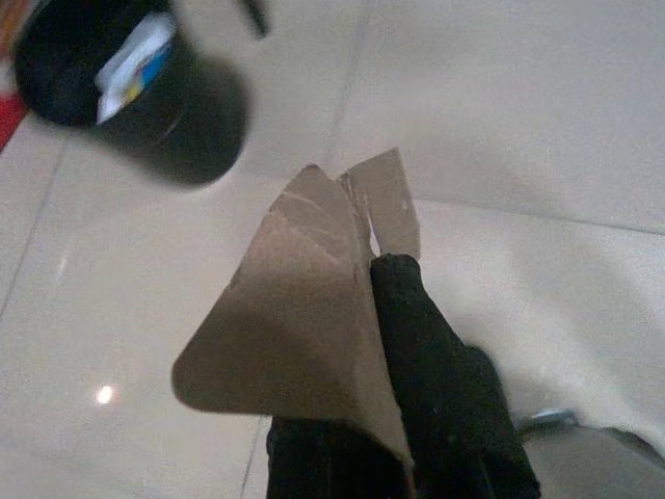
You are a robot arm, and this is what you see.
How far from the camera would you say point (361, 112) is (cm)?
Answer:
69.1
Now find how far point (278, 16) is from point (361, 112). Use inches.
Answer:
10.4
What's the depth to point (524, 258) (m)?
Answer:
0.589
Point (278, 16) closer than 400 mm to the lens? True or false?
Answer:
False
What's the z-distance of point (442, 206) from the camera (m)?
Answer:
0.629
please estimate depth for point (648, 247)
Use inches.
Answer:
21.9
